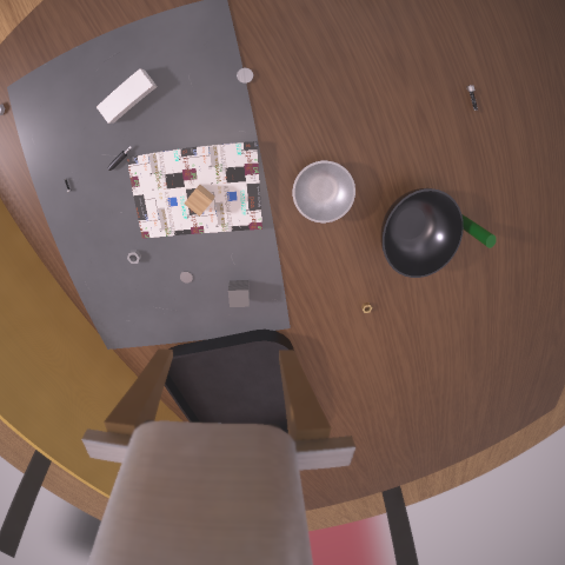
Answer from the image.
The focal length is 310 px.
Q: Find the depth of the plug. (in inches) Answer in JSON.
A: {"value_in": 15.3}
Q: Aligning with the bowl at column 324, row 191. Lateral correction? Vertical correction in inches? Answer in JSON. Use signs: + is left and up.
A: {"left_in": -4.7, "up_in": 2.3}
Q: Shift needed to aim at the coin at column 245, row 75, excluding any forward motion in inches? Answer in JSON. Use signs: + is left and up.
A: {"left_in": -0.4, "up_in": 8.4}
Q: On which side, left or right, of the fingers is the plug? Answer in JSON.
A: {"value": "left"}
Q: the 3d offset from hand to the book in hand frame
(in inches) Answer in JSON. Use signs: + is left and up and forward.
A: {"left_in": 2.6, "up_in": 3.4, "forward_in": 11.8}
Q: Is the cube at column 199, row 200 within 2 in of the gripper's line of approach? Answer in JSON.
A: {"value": false}
